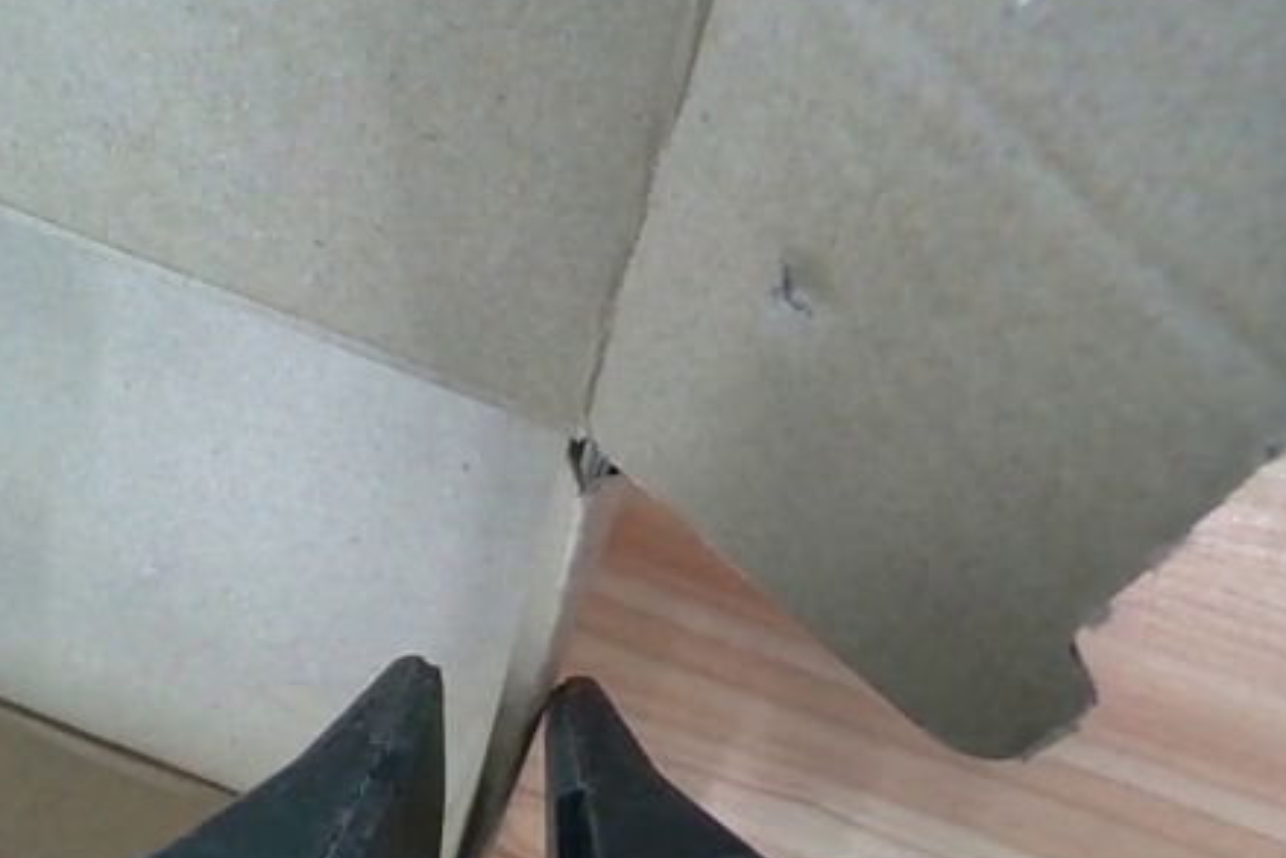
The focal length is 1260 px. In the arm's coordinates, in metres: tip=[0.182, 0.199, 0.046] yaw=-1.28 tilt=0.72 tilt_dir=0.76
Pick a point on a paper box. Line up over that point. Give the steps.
Paper box: at (145, 215)
Where the gripper would land: (587, 610)
Gap right in the picture ≈ -0.028 m
Gap up in the picture ≈ 0.054 m
Picture right, in the arm's axes = (cos(yaw), sin(yaw)) = (cos(-1.28), sin(-1.28)) = (0.287, -0.958)
Picture up, in the arm's axes = (-sin(yaw), cos(yaw)) = (0.958, 0.287)
Move = gap right × picture right + gap up × picture up = -0.028 × (0.287, -0.958) + 0.054 × (0.958, 0.287) = (0.044, 0.042) m
New position = tip + move = (0.182, 0.199) + (0.044, 0.042) = (0.226, 0.241) m
Distance to move = √(0.044² + 0.042²) = 0.061 m
Lined up already (within 0.02 m)? 0.061 ≥ 0.02, so no
